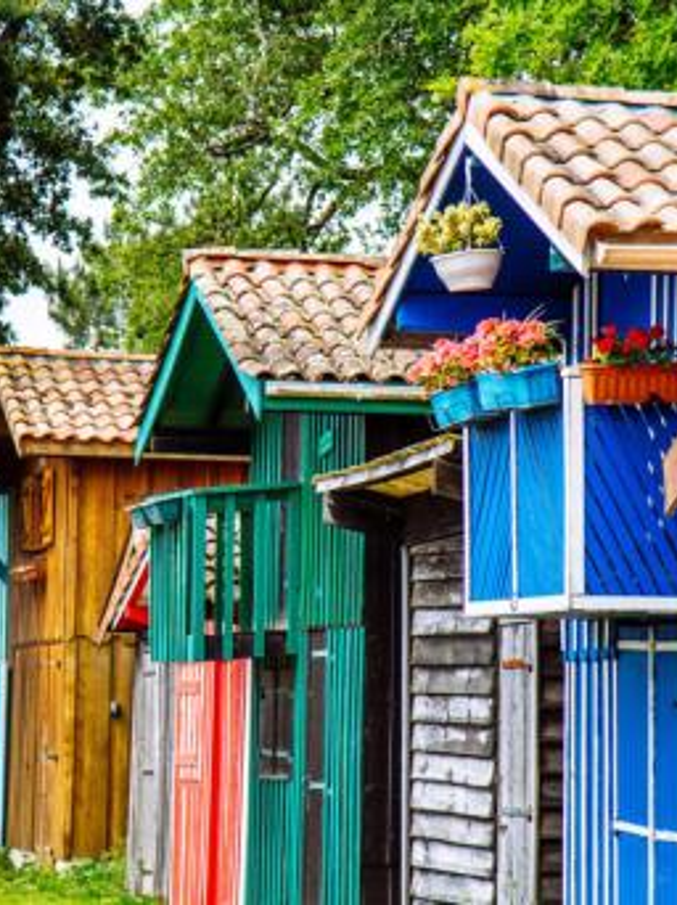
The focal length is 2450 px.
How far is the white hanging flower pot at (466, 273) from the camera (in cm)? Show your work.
Edge pixels: (430, 262), (502, 258)
Actual span ≈ 37.8 cm
Apparent span = √((502 − 430)² + (262 − 258)²) = 72 px
Depth = focal length × actual span / apparent span = 2450 × 37.8 / 72 = 1286.2 cm
